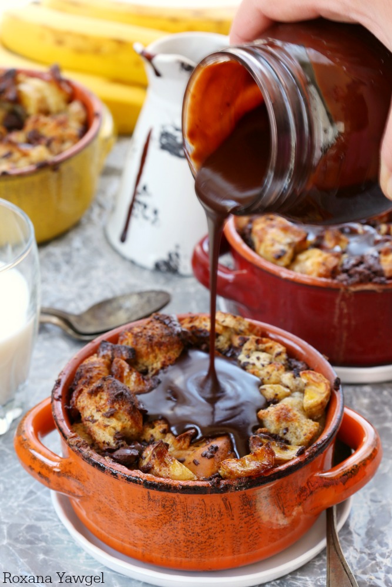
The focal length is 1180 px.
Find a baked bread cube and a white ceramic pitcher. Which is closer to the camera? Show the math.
Baked bread cube: pixel (109, 412), depth: about 49.0 cm
White ceramic pitcher: pixel (162, 164), depth: about 68.0 cm
Depths: 49.0 < 68.0
Answer: baked bread cube
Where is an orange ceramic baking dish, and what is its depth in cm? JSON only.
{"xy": [200, 504], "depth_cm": 46.5}
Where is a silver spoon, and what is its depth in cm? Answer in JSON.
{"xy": [106, 313], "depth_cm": 65.9}
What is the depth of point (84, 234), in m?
0.752
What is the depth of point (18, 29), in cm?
89.2
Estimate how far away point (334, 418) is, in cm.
49.8
